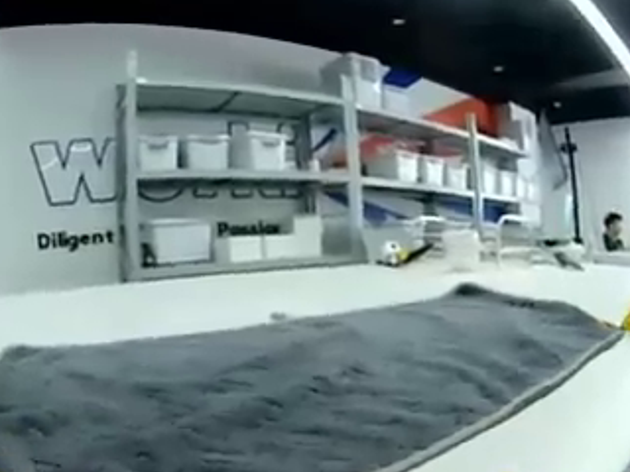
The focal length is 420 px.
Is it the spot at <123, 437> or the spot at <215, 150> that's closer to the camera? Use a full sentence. Out of the spot at <123, 437> and the spot at <215, 150>, closest to the camera is the spot at <123, 437>.
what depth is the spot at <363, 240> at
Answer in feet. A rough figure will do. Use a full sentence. The range from the camera to the spot at <363, 240> is 9 ft.
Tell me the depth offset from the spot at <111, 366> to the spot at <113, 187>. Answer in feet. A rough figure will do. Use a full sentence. With the spot at <111, 366> set to zero depth, the spot at <113, 187> sits at 8 ft.
